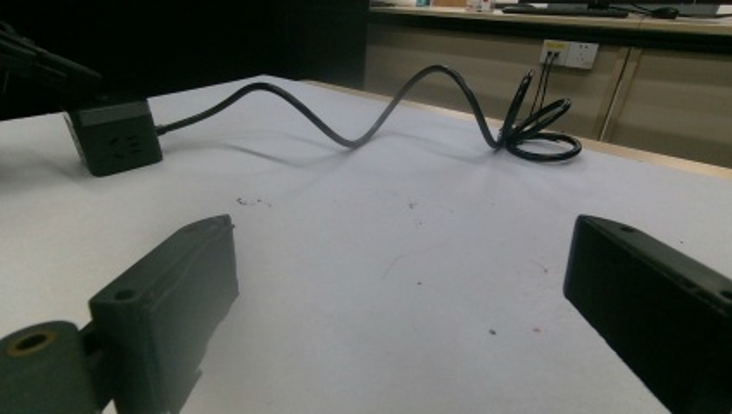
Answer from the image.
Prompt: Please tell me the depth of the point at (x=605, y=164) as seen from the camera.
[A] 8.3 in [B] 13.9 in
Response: [B]

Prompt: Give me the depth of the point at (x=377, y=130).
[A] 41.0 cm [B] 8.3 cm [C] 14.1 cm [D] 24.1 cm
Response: [A]

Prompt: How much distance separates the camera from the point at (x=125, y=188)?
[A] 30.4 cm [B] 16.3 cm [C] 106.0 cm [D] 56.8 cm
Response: [A]

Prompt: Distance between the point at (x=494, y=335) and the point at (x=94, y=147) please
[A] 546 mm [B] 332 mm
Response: [B]

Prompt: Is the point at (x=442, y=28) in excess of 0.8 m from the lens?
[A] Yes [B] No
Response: [A]

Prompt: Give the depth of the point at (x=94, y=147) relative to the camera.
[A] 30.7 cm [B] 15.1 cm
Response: [A]

